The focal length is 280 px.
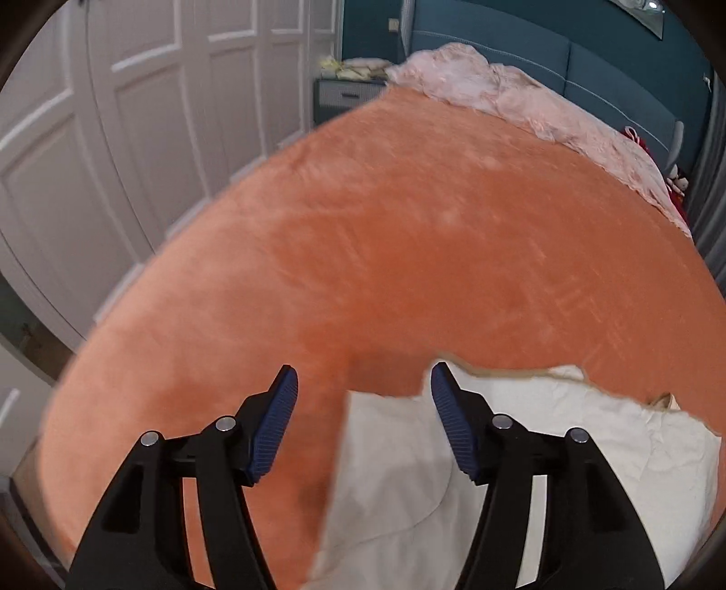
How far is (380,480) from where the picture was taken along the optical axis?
14.2 cm

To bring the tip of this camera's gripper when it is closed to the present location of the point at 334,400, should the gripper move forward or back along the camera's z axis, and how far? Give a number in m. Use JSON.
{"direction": "forward", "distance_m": 0.054}

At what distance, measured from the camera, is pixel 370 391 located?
7.55 inches

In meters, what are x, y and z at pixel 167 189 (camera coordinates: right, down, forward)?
(-0.673, -0.364, 0.739)

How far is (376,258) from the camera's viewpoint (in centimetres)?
27.8

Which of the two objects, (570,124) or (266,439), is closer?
(266,439)

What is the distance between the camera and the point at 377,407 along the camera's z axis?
0.178m

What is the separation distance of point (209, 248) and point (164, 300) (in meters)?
0.078

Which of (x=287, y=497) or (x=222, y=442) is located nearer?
(x=222, y=442)

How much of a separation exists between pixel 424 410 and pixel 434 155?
47.1 cm

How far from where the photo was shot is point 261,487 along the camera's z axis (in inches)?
5.47

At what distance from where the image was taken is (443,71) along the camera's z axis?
877 mm

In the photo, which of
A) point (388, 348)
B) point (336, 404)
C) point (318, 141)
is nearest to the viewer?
point (336, 404)

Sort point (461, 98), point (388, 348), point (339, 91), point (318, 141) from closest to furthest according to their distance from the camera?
point (388, 348) → point (318, 141) → point (461, 98) → point (339, 91)

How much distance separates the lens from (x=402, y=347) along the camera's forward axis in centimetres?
21.8

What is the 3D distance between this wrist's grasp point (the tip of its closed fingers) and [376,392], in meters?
0.071

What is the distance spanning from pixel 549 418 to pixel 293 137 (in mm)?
1604

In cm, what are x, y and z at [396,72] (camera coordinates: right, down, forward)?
(16.2, -105.2, 100.4)

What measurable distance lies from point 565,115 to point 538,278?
1114 millimetres

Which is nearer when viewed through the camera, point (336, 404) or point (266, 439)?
point (266, 439)

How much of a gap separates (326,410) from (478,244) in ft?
0.838

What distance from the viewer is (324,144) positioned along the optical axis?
454 millimetres

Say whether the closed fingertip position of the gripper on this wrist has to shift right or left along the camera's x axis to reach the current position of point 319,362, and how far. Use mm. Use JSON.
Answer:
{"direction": "left", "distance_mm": 32}

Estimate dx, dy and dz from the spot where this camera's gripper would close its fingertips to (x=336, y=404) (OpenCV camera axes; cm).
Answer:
(-1.8, 4.1, 5.3)

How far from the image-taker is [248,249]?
10.64 inches

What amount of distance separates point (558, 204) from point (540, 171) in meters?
0.166

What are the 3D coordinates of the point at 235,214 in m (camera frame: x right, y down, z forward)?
(-0.155, -0.099, 0.306)
